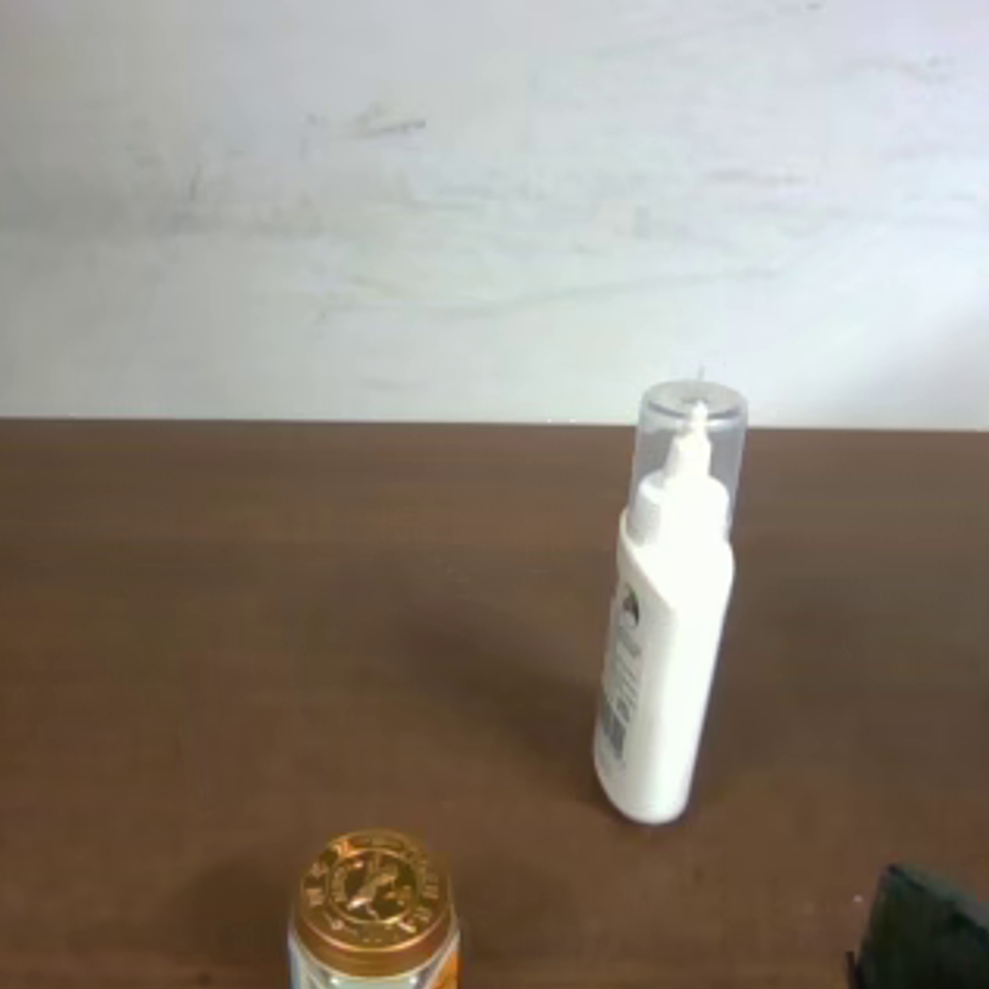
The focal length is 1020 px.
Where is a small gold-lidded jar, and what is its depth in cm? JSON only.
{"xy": [370, 940], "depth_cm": 24.7}
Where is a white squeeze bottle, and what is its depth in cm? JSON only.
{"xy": [677, 568], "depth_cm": 29.6}
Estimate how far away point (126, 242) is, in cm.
59.4
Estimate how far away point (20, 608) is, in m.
0.46
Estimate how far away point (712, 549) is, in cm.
29.7
